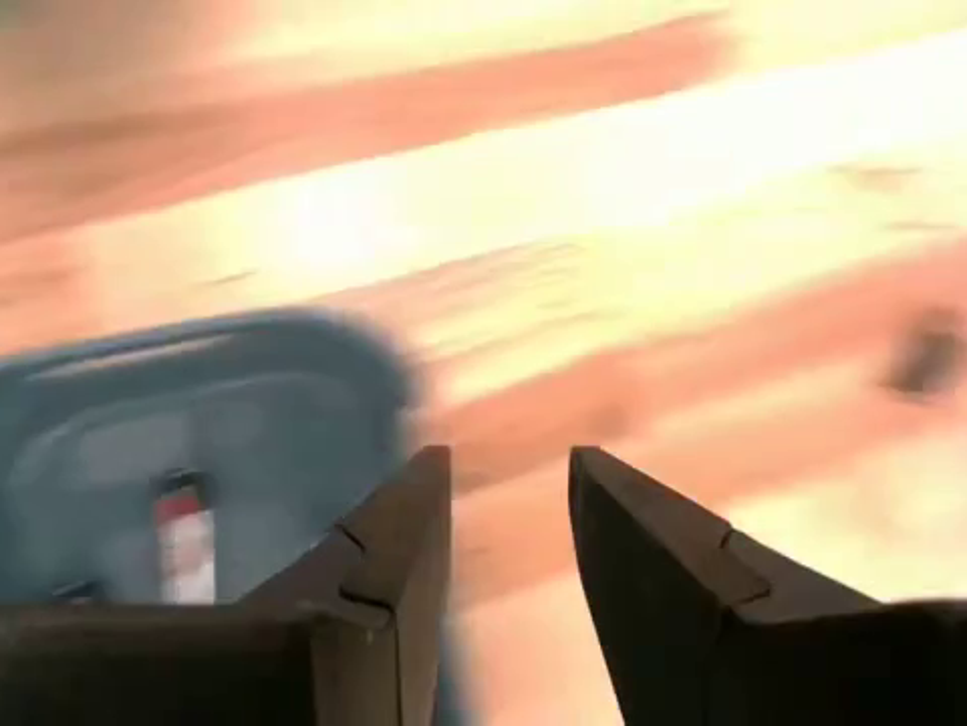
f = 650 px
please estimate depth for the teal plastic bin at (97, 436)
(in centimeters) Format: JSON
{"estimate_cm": 22.3}
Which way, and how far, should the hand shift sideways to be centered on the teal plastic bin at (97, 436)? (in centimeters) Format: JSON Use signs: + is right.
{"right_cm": -13.0}
